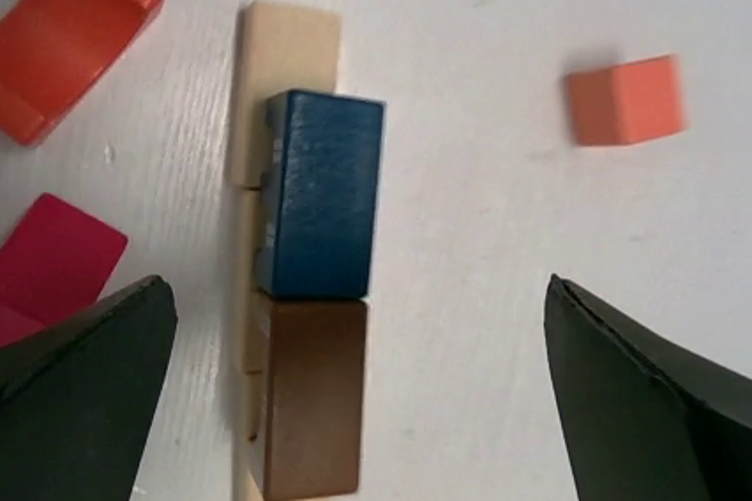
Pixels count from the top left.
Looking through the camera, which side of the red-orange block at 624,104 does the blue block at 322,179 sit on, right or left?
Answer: left
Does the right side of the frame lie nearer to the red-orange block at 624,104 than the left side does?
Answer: yes
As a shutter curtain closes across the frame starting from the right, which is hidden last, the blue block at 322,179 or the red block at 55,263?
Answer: the red block
